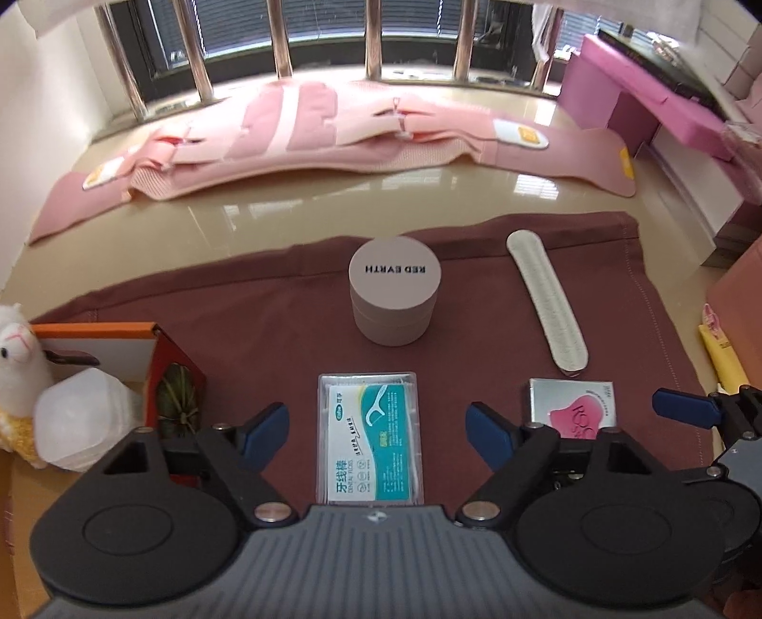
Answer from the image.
Could you tell me whether the round beige box at (394, 291) would fit into a gap 3 cm wide? Write 1 for yes and 0 for no.
=> 0
The open cardboard box at (95, 329) or the long white strip at (548, 314), which one's closer?
=> the open cardboard box
Tell me the distance from the viewpoint to the maroon cloth at (267, 334).
=> about 23.7 cm
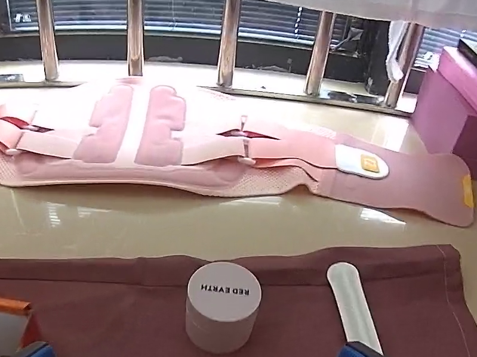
Could you tell me whether the jar at (224, 307) would fit into a gap 10 cm wide? Write 1 for yes and 0 for no.
=> 1
The jar at (224, 307) or the pink belt at (148, 140), which one's closer?
=> the jar
